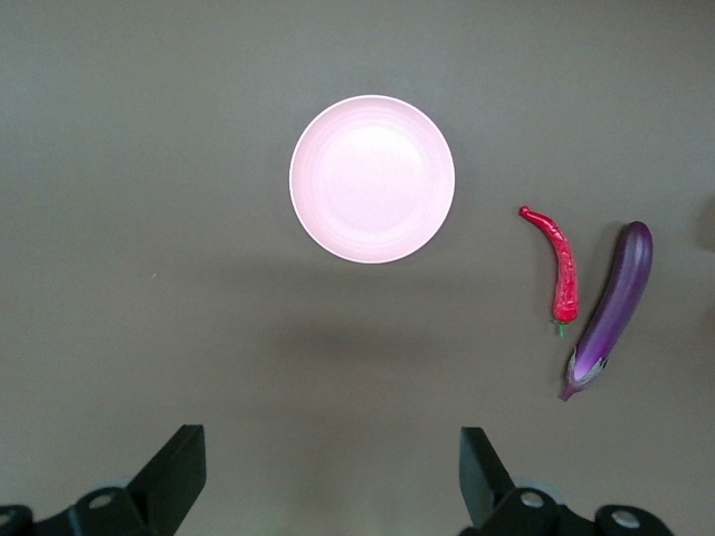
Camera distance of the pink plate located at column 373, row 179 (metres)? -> 0.534 metres.
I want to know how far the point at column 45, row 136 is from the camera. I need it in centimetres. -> Roughly 53.6 centimetres from the viewpoint.
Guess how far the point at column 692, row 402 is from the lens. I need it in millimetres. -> 595 millimetres or so.
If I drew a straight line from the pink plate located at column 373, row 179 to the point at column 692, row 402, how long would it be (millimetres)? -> It comes to 537 millimetres.
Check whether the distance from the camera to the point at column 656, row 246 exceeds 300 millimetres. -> yes
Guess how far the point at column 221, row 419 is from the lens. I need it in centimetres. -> The depth is 61.0 centimetres.
